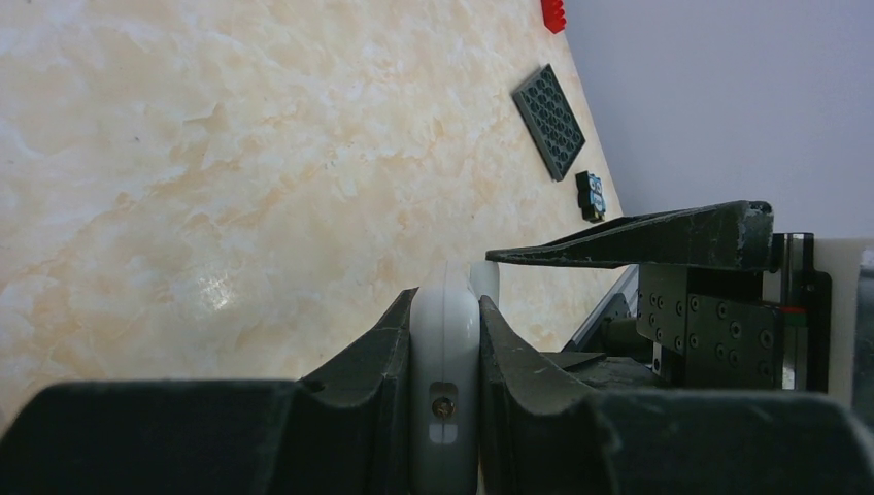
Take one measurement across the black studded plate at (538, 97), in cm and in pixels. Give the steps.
True size: about 13.0 cm
Opposite edges: (530, 78), (571, 164)
Size in the image = sqrt((571 - 530)^2 + (164 - 78)^2) = 95 px
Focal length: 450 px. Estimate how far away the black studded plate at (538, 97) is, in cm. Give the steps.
Distance = focal length * true size / size in the image = 450 * 13.0 / 95 = 61.6 cm
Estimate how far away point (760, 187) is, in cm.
70.0
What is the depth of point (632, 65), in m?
0.751
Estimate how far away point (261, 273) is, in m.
0.268
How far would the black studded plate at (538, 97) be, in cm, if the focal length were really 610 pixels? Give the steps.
Distance = focal length * true size / size in the image = 610 * 13.0 / 95 = 83.5 cm
